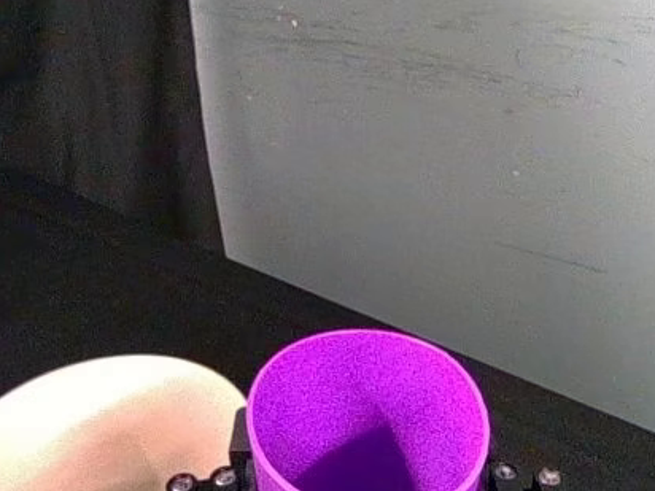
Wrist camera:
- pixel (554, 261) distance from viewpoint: 72 centimeters.
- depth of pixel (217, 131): 98 centimeters.
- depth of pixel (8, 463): 30 centimeters.
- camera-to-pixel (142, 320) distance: 51 centimeters.
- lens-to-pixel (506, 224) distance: 74 centimeters.
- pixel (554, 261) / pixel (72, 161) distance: 68 centimeters.
